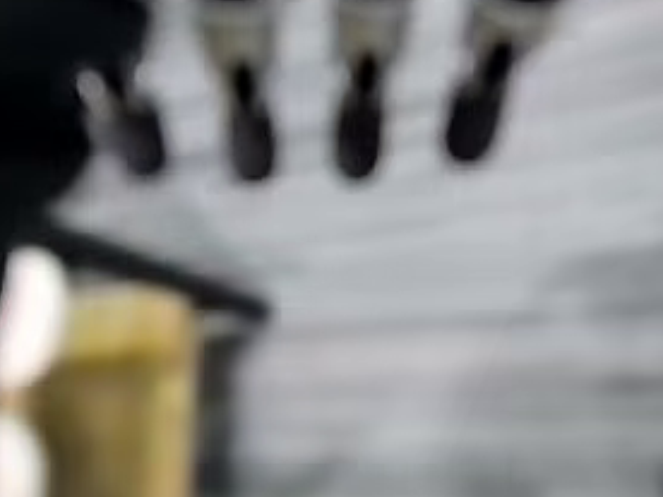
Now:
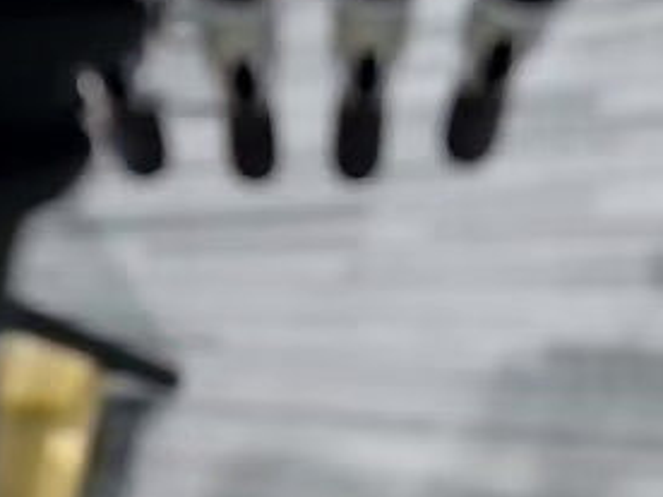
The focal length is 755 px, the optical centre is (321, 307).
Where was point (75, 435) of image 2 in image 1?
[181, 378]
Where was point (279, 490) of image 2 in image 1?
[394, 404]
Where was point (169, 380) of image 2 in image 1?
[260, 312]
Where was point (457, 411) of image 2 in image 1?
[575, 297]
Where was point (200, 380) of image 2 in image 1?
[292, 307]
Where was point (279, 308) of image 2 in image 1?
[364, 218]
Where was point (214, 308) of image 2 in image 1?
[295, 230]
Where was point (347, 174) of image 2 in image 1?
on the gripper
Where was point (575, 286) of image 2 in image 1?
out of view
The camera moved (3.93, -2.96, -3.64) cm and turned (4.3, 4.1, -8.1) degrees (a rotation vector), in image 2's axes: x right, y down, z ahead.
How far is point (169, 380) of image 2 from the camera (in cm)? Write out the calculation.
Match in image 1: (260, 312)
Lens distortion: small
Corrected for the turn = (260, 312) rotated by (-4.3, -4.1, 8.1) degrees = (201, 356)
Shift in x = 201 − 169 = 32 px
Pixels from centre = 201 − 321 = -120 px
Depth = (focal length × move right − pixels from centre × move ahead) / shift = (755 × 3.93 − (-120) × (-3.64)) / 32 = (2967.15 − 436.8) / 32 = 2530.35 / 32 = 79.1 cm
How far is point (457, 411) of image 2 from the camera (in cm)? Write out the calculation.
Match in image 1: (575, 297)
Lens distortion: small
Corrected for the turn = (575, 297) rotated by (-4.3, -4.1, 8.1) degrees = (512, 385)
Shift in x = 512 − 457 = 55 px
Pixels from centre = 512 − 321 = 191 px
Depth = (focal length × move right − pixels from centre × move ahead) / shift = (755 × 3.93 − 191 × (-3.64)) / 55 = (2967.15 − (-695.24)) / 55 = 3662.39 / 55 = 66.6 cm
